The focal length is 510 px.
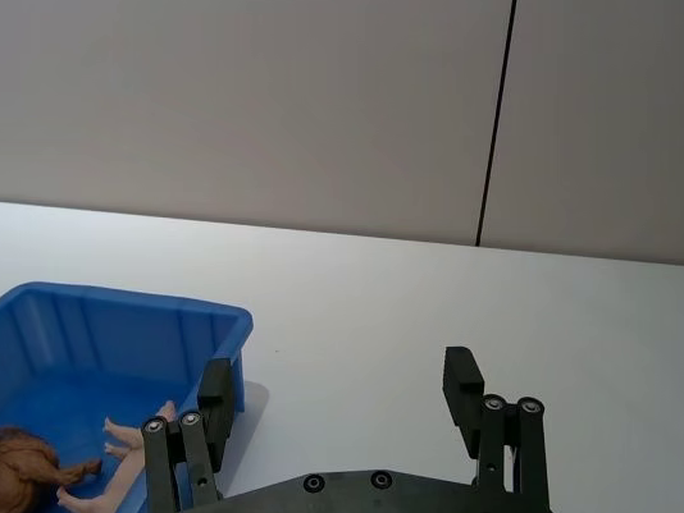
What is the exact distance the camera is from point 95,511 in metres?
0.252

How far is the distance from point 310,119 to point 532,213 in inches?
10.16

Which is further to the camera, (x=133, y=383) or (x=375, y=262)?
(x=375, y=262)

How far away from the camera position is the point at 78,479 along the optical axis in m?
0.284

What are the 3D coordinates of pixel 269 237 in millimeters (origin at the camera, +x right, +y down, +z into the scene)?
(-82, -22, 568)

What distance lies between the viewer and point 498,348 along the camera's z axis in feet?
1.377

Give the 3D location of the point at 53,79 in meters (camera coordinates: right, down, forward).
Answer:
(-0.327, -0.200, 0.550)

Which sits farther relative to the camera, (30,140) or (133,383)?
(30,140)

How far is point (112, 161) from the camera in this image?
23.32 inches

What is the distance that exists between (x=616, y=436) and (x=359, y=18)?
0.409 m

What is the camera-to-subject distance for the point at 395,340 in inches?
16.79

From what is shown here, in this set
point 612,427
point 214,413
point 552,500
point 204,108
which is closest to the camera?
point 214,413

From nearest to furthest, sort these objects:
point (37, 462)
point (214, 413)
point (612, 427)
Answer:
point (214, 413), point (37, 462), point (612, 427)

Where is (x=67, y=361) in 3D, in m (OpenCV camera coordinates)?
(-0.207, 0.079, 0.375)

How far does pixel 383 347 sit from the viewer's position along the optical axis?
0.418 meters

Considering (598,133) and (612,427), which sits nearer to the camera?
(612,427)

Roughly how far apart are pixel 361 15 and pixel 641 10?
0.803ft

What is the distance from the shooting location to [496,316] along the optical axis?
45.7cm

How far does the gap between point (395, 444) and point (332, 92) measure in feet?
1.136

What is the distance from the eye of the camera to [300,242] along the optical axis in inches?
22.09

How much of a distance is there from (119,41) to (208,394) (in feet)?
1.613

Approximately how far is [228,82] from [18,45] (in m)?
0.243

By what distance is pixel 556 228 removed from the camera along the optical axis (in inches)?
21.72
